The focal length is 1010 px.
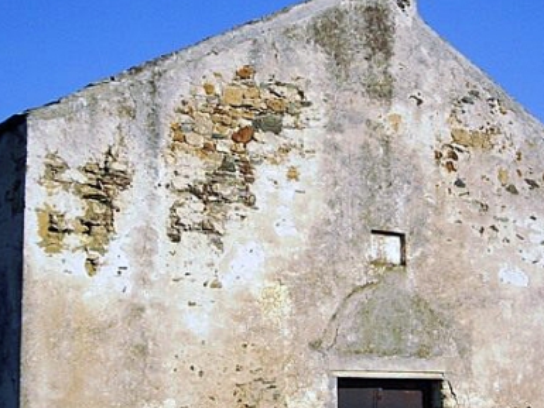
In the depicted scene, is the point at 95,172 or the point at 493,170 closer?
the point at 95,172

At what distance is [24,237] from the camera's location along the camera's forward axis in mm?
8401

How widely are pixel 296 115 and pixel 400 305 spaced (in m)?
2.26

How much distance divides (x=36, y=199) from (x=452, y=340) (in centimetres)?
475

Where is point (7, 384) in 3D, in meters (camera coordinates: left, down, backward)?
(2.17, 1.49, -8.42)

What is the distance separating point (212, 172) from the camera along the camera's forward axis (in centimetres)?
945

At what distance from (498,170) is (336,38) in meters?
2.51

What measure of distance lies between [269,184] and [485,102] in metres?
3.30

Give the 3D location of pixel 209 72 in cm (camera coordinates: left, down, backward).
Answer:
(59, -125, -963)

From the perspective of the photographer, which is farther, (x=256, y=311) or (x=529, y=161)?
(x=529, y=161)

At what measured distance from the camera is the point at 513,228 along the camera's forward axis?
11.5 meters

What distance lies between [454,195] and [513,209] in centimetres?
91

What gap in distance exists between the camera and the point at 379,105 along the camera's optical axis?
1073cm

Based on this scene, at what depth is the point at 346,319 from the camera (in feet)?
32.9

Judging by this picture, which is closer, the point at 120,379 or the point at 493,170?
the point at 120,379

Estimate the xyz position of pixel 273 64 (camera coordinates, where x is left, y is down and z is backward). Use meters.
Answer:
(-0.02, -1.39, -10.05)

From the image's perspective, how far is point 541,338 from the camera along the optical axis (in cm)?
1143

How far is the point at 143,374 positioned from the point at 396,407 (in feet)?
9.80

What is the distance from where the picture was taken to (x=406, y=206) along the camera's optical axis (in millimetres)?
10681

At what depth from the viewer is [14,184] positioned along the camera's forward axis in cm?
867

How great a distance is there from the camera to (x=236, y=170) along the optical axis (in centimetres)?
959
